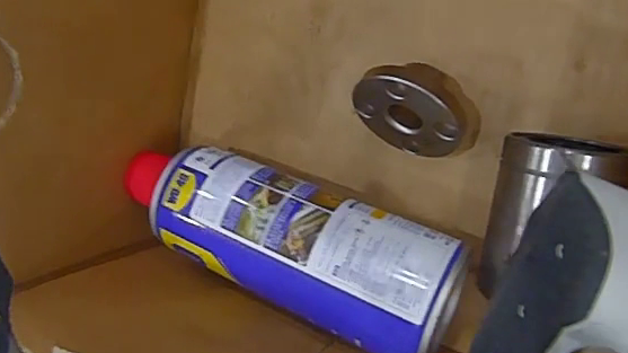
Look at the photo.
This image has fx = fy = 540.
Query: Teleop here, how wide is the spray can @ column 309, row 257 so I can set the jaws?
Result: 6.4 cm.
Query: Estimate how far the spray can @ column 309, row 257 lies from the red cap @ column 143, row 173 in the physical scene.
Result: 12.8 cm.
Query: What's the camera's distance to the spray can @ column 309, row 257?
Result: 25.0 cm.
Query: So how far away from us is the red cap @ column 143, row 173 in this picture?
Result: 32.9 cm.
